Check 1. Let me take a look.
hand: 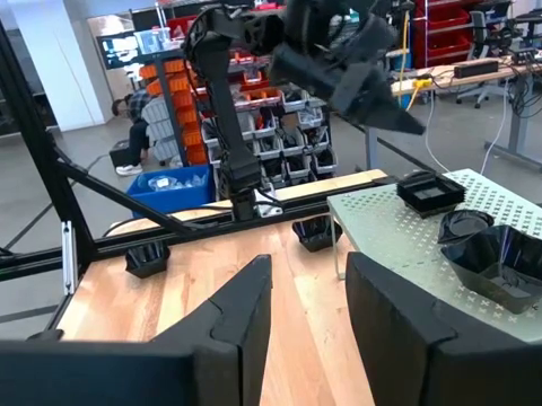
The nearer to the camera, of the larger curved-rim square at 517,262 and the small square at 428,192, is the larger curved-rim square.
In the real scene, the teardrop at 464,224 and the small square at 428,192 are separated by 7 cm, point to point.
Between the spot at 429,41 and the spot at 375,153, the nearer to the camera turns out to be the spot at 375,153.
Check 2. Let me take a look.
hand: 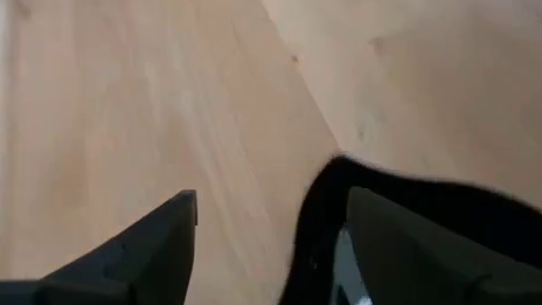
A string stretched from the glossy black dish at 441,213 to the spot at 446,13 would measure 13 cm.
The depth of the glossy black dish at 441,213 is 18 cm.
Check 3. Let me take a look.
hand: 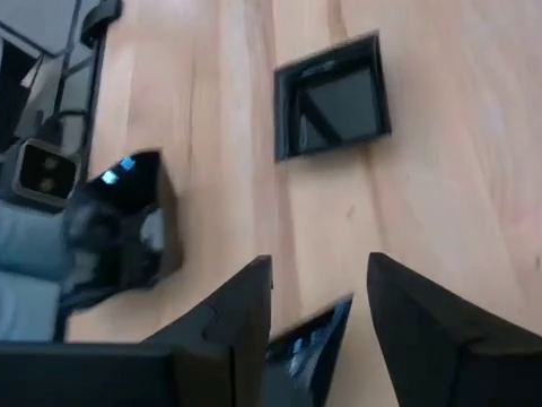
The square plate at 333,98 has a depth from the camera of 20 cm.
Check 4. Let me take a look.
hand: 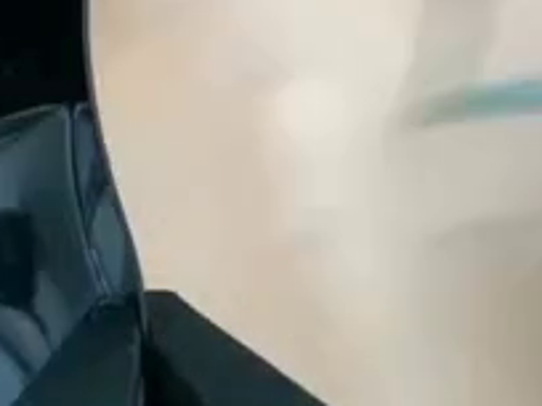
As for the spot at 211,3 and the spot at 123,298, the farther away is the spot at 211,3.
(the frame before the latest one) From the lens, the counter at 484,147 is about 16 cm away.
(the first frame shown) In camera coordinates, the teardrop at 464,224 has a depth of 40 cm.
